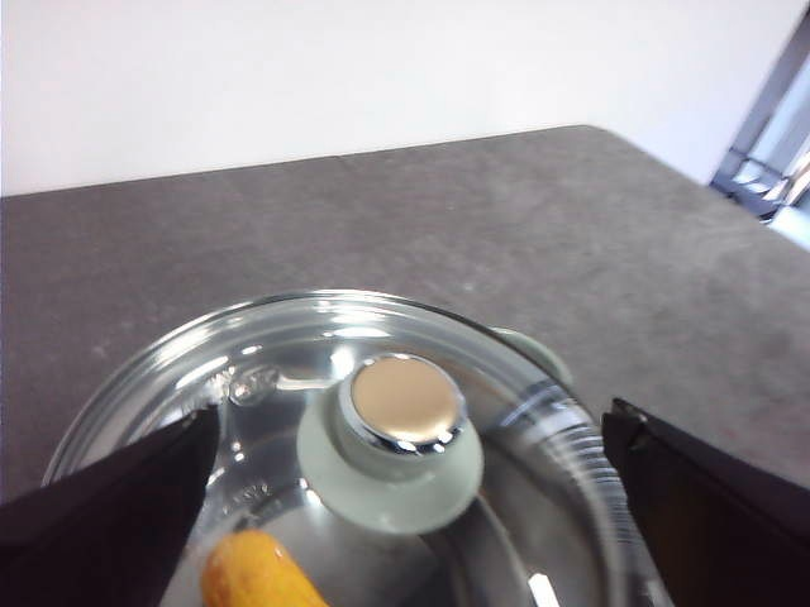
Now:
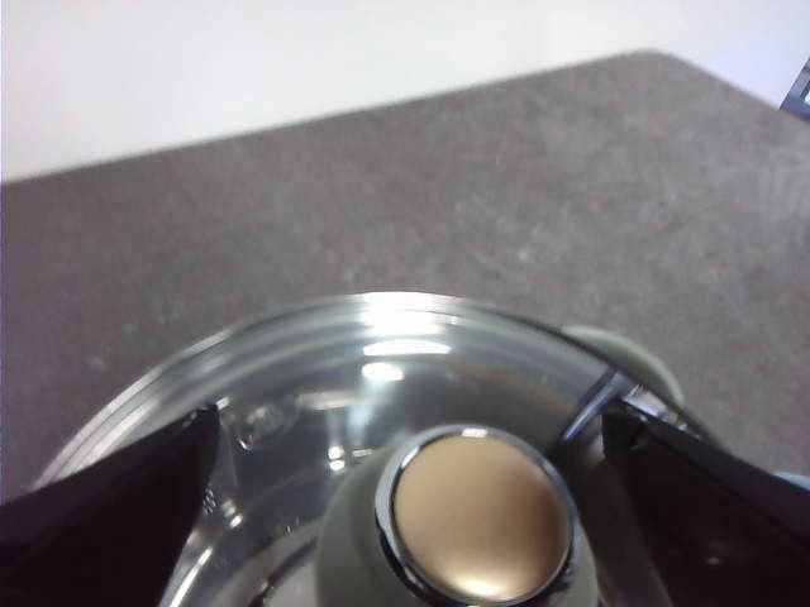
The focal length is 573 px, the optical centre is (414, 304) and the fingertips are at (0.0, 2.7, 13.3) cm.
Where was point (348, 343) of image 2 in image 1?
[321, 325]
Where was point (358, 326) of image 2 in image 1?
[330, 314]
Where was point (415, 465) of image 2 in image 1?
[366, 372]
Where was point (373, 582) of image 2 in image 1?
[343, 457]
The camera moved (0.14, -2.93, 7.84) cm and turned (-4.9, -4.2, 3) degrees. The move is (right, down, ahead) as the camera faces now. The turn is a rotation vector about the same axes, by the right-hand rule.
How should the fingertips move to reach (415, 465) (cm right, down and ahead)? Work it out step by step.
Same point in image 1: (366, 372)
Lens distortion: small
With the camera's turn undone = (366, 372) rotated by (4.9, 4.2, -3) degrees = (411, 324)
Shift in y = 324 − 465 = -141 px
Pixels from centre = 324 − 304 = 20 px
Depth = (focal length × move down − pixels from centre × move ahead) / shift = (573 × (-2.93) − 20 × 7.84) / (-141) = (-1678.89 − 156.8) / (-141) = -1835.69 / (-141) = 13.0 cm
Right of the camera = (x − centre x) × depth / focal length = (415 − 414) × 13.0 / 573 = 0.0 cm
Down from the camera = (y − centre y) × depth / focal length = (465 − 304) × 13.0 / 573 = 3.7 cm
From the fingertips = (right, down, depth) − fingertips = (0.0, 3.7, 13.0) − (0.0, 2.7, 13.3) = (0.0, 1.0, -0.3) cm
If I closed now, would that point be between the fingertips? yes
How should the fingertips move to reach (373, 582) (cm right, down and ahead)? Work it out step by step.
Same point in image 1: (343, 457)
Lens distortion: small
With the camera's turn undone = (343, 457) rotated by (4.9, 4.2, -3) degrees = (393, 407)
Shift in y = 407 − 582 = -175 px
Pixels from centre = 407 − 304 = 103 px
Depth = (focal length × move down − pixels from centre × move ahead) / shift = (573 × (-2.93) − 103 × 7.84) / (-175) = (-1678.89 − 807.52) / (-175) = -2486.41 / (-175) = 14.2 cm
Right of the camera = (x − centre x) × depth / focal length = (373 − 414) × 14.2 / 573 = -1.0 cm
Down from the camera = (y − centre y) × depth / focal length = (582 − 304) × 14.2 / 573 = 6.9 cm
From the fingertips = (right, down, depth) − fingertips = (-1.0, 6.9, 14.2) − (0.0, 2.7, 13.3) = (-1.0, 4.2, 0.9) cm
If I closed now, would that point be between the fingertips? no
